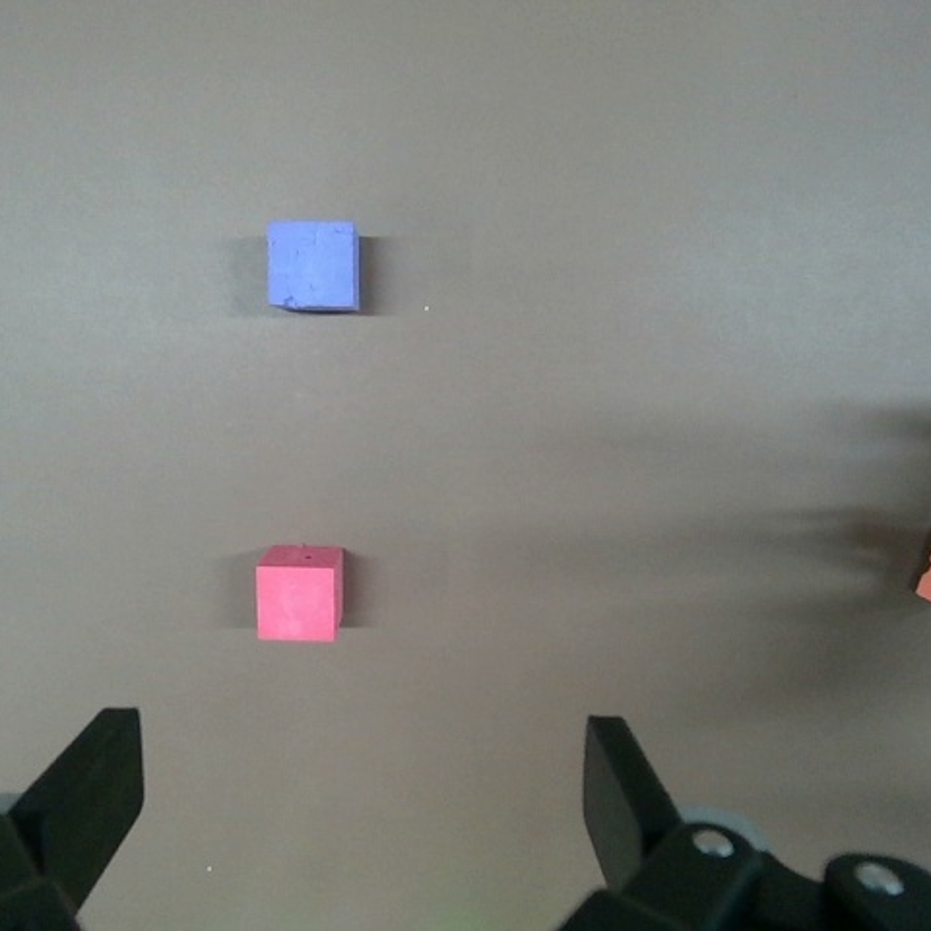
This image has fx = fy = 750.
The small matte pinkish-red cube located at [299, 580] is the target; the vertical direction the small matte purple-blue cube located at [313, 253] needs to travel in the image is down.
The sideways direction that takes the gripper toward the small matte purple-blue cube located at [313, 253] is left.
In the image, the sideways direction toward the small matte pinkish-red cube located at [299, 580] for the gripper is left.
